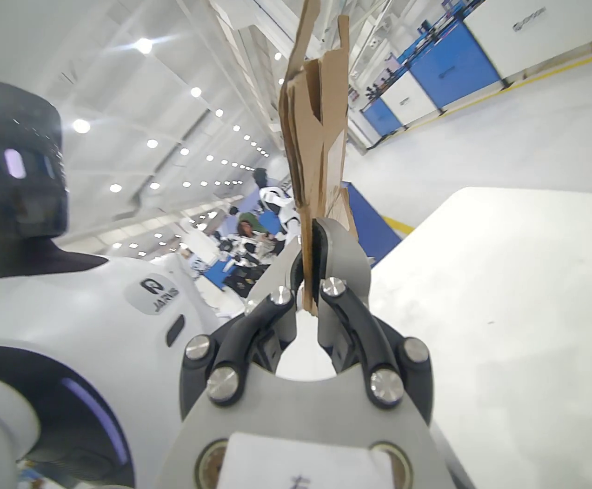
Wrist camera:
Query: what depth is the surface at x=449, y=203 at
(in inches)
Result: 32.8 in.
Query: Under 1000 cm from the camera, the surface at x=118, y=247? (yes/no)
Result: Yes.
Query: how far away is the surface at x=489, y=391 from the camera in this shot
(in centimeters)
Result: 36.8 cm.
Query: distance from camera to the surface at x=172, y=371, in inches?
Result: 12.4 in.
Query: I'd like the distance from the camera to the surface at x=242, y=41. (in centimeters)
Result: 450.9 cm.
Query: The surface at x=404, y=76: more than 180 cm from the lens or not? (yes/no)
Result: Yes.
